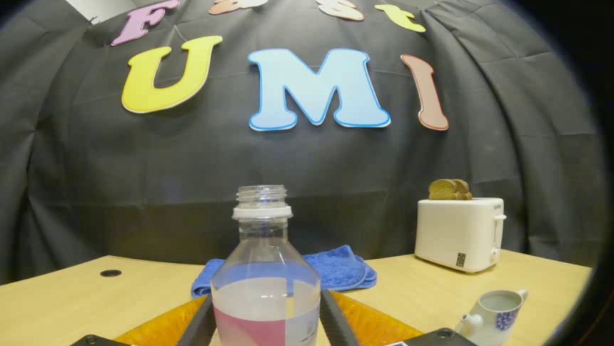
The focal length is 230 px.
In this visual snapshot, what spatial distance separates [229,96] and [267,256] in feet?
1.883

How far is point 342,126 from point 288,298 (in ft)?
1.807

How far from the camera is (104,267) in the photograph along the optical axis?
398 mm

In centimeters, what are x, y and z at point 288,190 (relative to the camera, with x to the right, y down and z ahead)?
(-4.4, 4.8, 55.1)

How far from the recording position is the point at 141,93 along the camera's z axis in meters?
0.533

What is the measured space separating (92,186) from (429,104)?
1.128 meters

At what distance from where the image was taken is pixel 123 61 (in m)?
0.546

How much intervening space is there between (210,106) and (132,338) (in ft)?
2.001

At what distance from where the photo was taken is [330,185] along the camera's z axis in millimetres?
568

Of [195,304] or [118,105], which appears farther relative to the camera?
[118,105]

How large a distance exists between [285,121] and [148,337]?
0.567 metres

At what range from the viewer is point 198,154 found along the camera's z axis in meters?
0.533

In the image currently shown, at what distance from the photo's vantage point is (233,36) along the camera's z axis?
2.010 ft

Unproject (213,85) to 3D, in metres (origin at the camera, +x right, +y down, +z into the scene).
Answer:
(-0.252, -0.292, 0.569)

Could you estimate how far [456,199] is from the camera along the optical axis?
45.2 centimetres

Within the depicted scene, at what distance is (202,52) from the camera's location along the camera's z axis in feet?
1.926

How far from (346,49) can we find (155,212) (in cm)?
80.9

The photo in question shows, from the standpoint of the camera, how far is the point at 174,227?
1.653 ft

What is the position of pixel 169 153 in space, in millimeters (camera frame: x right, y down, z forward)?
(-357, -68, 522)

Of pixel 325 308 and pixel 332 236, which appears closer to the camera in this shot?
pixel 325 308

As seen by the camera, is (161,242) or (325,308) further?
(161,242)
